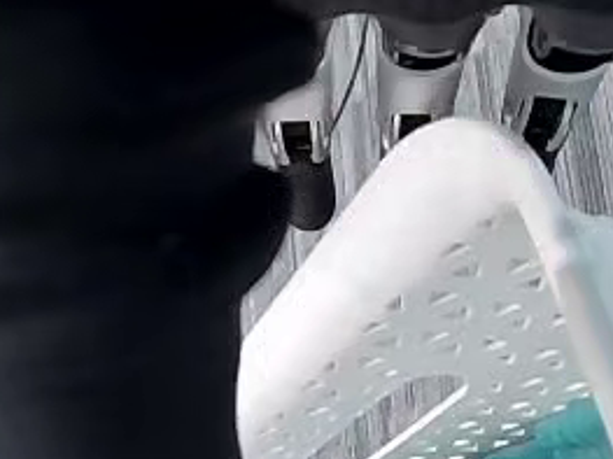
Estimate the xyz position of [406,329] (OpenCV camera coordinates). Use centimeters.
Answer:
(2.5, 2.5, 17.4)

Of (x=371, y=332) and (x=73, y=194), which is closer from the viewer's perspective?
(x=73, y=194)

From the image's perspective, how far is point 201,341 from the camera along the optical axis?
2.47 inches

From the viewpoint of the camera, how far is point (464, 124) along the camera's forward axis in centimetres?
13.0

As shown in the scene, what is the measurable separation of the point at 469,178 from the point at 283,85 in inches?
3.14

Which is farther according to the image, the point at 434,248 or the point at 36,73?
the point at 434,248

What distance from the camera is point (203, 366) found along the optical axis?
0.06m

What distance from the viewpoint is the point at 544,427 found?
8.41 inches

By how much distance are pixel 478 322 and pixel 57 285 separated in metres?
0.13

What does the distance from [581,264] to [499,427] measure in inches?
4.84

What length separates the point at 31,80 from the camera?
0.154ft

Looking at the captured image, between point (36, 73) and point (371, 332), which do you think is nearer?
point (36, 73)

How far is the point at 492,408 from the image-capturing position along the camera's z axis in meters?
0.21

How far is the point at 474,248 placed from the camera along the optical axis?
0.479 ft

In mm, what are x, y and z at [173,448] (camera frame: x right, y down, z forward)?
(-12, 19, 62)

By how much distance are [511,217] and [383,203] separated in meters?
0.03

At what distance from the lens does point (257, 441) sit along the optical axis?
21.9cm

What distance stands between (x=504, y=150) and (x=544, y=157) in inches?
1.04

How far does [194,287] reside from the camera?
60mm

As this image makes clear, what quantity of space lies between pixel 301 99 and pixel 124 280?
2.68 inches

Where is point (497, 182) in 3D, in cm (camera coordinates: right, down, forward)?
(3.6, -0.9, 12.9)
